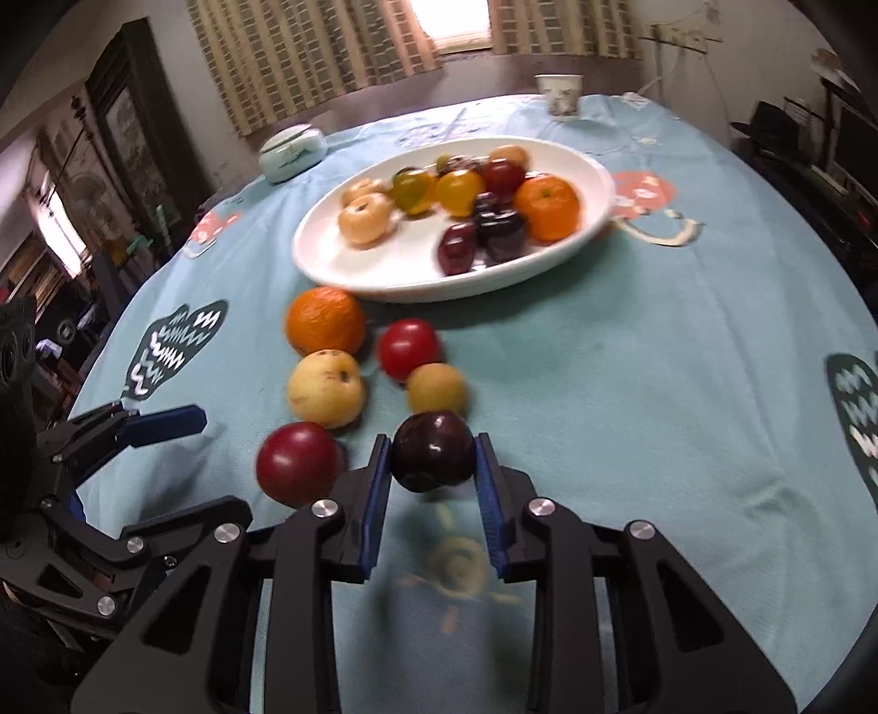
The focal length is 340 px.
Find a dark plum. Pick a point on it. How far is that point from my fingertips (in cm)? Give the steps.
Where the fingertips would meet: at (437, 452), depth ≈ 12.9 cm
Dark plum: at (432, 452), depth ≈ 10.3 cm
Forward = object depth − fingertip depth = 10.3 − 12.9 = -2.6 cm
Right of the fingertips ≈ -0.2 cm
Down from the fingertips ≈ -0.7 cm
Straight-line distance = √(forward² + right² + down²) = √((-2.6)² + (-0.2)² + (-0.7)²) = 2.7 cm
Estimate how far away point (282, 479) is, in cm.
11.8
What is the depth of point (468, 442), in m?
0.11
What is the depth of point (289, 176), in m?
0.52
